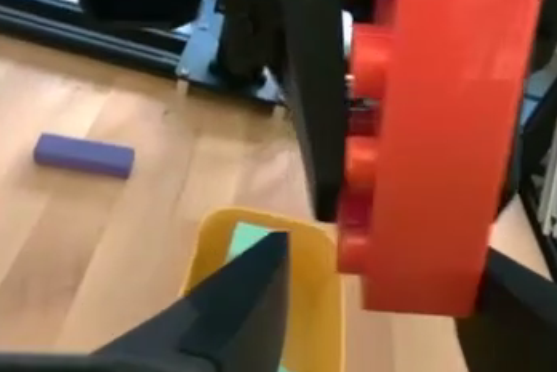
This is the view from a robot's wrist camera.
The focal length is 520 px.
How far away from the viewer does the blue block near (64,153) sit?
16.9 in
To get my fingers lined up with the blue block near (64,153), which way and how far do I move sideways?
left 8.9 in
